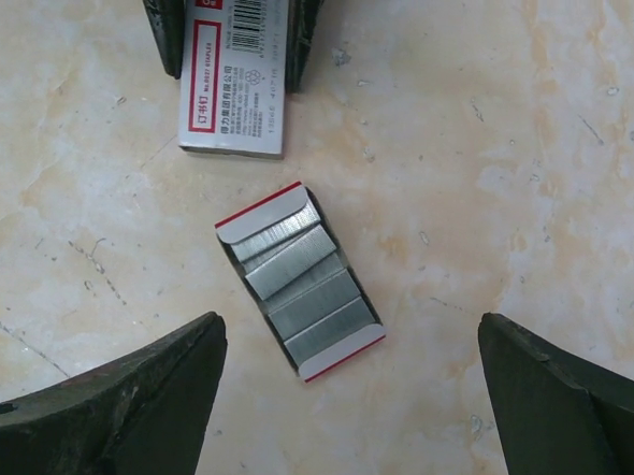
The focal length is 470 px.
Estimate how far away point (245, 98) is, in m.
0.181
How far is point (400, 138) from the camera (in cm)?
20.0
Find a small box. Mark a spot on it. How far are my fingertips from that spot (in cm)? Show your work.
Where the fingertips would meet: at (354, 325), depth ≈ 14.9 cm
Small box: at (234, 51), depth ≈ 18.0 cm
Forward = object depth − fingertip depth = 18.0 − 14.9 = 3.1 cm
Right of the fingertips ≈ -4.7 cm
Down from the fingertips ≈ -10.2 cm
Total distance = √(forward² + right² + down²) = √(3.1² + (-4.7)² + (-10.2)²) = 11.7 cm
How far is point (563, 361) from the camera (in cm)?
10.2
